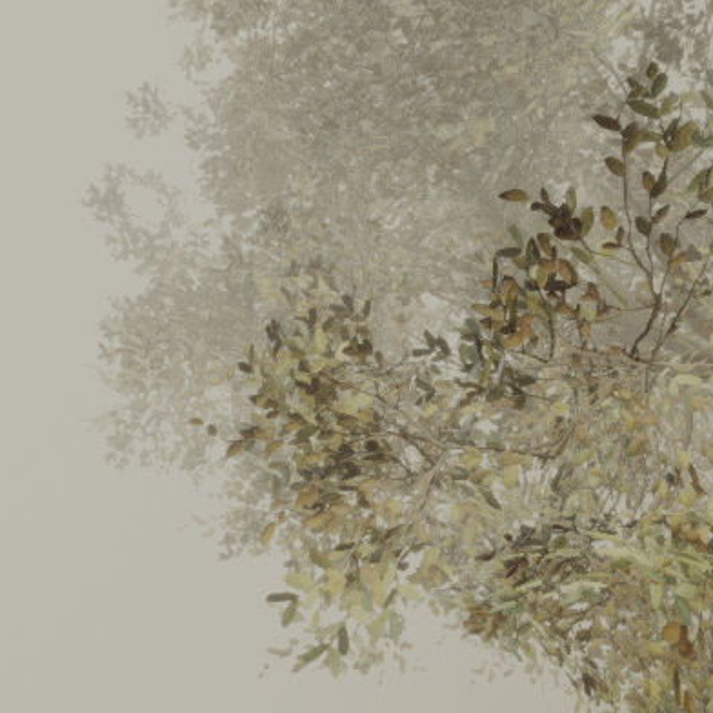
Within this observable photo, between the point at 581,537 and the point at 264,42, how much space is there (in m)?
5.12

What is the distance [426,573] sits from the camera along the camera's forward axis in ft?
11.7

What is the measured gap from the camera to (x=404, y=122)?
6380 mm

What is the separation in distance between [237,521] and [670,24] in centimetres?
765

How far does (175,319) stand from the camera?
748 centimetres

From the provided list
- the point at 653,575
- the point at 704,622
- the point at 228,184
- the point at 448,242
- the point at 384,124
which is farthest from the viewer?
the point at 228,184

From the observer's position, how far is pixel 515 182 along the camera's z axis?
746 cm

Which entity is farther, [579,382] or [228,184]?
[228,184]

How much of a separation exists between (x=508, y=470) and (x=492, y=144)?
5.24 metres

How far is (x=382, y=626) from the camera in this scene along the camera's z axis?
2836 millimetres

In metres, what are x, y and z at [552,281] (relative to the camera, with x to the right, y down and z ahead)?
(1.05, -0.43, 3.25)

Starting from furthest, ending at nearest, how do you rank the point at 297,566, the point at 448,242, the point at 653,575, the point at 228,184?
the point at 228,184
the point at 448,242
the point at 297,566
the point at 653,575

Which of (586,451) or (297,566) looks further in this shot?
(297,566)

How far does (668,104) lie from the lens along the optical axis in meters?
2.75

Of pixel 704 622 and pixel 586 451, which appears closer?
pixel 586 451

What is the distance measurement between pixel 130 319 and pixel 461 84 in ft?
17.4

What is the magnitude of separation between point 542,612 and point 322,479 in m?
1.39

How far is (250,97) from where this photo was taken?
6.90 m

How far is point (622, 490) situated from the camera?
3.11m

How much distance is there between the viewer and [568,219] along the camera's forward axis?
9.64ft

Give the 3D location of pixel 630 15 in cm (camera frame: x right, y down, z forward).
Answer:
(236, -297, 493)

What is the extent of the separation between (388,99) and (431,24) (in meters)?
0.80
